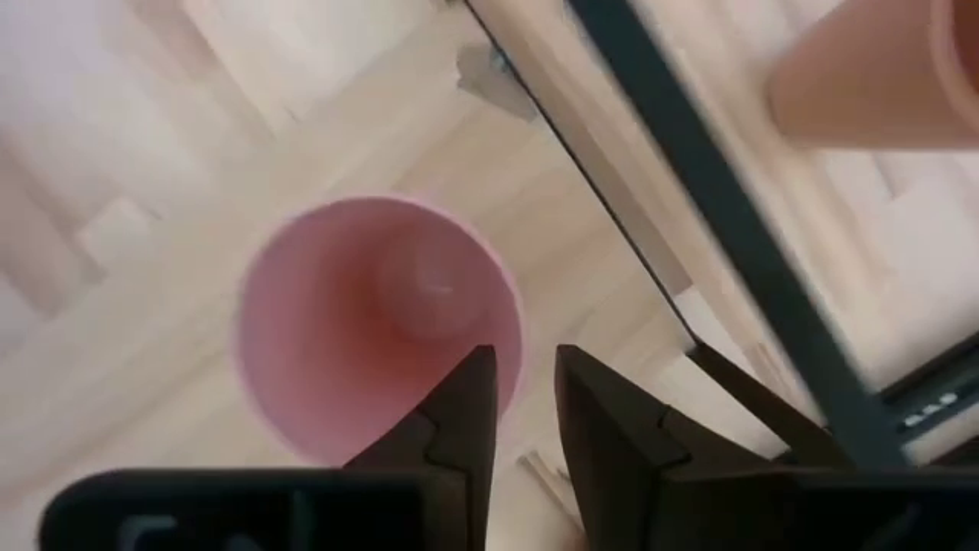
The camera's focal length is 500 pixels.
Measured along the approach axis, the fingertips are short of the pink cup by 5.0 inches.
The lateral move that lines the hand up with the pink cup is 2.5 inches left.
